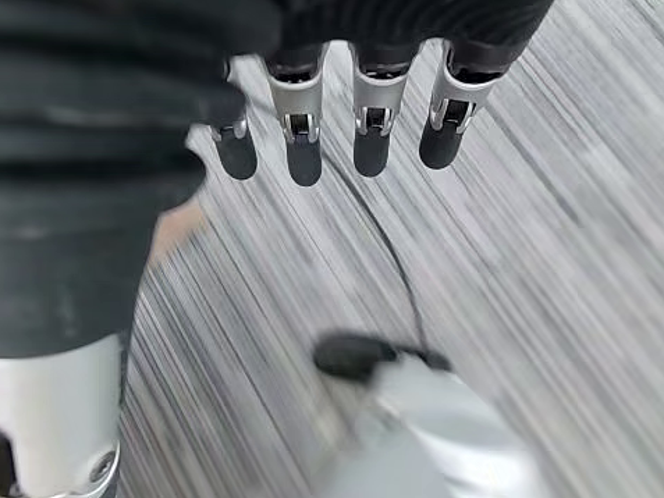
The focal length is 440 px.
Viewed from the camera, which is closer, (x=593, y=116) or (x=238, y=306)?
(x=238, y=306)

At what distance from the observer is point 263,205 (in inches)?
25.67

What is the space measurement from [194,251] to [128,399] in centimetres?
22.7

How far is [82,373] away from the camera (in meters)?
0.062

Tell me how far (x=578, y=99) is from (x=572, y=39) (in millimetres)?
102

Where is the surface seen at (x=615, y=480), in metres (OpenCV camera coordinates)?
(0.348, 0.286, 0.564)

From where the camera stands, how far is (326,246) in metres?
0.637

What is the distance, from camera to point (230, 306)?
2.004 feet

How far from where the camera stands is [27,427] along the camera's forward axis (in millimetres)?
63

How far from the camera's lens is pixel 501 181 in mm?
666

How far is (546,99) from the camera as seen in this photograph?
0.698 meters

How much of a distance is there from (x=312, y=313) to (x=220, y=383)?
159 mm

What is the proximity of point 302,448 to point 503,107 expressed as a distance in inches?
22.38

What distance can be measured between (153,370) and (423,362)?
0.372 meters

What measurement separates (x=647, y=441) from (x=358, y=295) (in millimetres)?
399

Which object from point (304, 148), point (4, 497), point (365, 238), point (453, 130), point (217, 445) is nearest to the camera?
point (4, 497)

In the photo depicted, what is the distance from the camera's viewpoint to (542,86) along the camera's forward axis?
0.704m

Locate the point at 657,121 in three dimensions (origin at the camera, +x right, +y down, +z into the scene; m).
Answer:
(0.464, -0.181, 0.690)

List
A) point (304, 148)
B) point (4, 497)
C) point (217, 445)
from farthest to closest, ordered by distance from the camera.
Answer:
point (217, 445) > point (304, 148) > point (4, 497)

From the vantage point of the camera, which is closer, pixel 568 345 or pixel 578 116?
pixel 568 345

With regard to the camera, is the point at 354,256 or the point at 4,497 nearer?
the point at 4,497

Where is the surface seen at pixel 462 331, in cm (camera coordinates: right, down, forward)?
(17.5, 11.3, 61.1)

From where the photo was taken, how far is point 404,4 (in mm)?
76
